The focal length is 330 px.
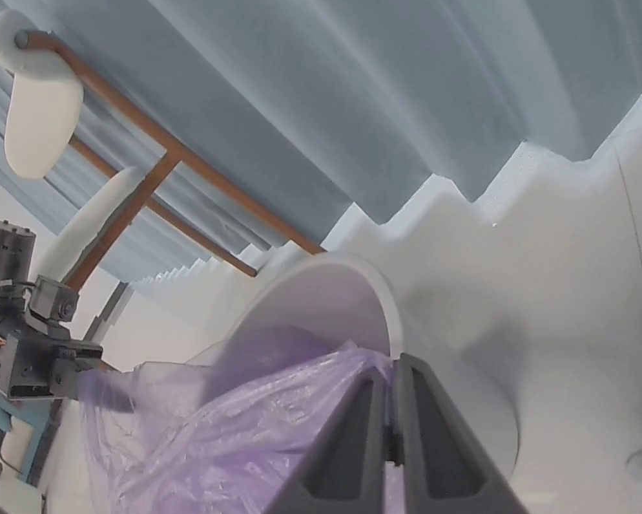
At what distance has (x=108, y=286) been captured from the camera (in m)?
3.441

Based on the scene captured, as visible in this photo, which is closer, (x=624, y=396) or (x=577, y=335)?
(x=624, y=396)

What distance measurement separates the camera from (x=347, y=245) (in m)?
0.723

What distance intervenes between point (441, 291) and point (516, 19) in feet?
1.193

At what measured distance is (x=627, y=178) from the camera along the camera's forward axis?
286 millimetres

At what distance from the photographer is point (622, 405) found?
20.8 centimetres

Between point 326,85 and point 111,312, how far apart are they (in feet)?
12.475

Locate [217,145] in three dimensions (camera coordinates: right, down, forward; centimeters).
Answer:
(-19.7, -20.0, 60.6)

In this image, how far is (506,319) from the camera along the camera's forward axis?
0.356 meters

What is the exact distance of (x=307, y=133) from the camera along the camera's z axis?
513mm

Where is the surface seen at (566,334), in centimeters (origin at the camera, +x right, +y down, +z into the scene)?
(24.2, 8.9, 28.5)

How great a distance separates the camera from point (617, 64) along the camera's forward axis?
0.852ft

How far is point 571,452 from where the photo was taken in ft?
0.742

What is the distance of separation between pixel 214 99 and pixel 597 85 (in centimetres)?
60.0

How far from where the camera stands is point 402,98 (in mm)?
364

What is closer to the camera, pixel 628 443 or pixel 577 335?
pixel 628 443

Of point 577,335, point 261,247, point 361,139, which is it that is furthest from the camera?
point 261,247

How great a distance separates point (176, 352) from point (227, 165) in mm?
954

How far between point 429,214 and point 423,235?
0.140 ft

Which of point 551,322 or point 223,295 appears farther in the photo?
point 223,295

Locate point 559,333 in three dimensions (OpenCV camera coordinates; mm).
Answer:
(238, 89, 291)

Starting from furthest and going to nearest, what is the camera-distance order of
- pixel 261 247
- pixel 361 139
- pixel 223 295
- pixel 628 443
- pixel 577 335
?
pixel 223 295
pixel 261 247
pixel 361 139
pixel 577 335
pixel 628 443

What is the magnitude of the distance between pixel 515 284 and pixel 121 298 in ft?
12.845
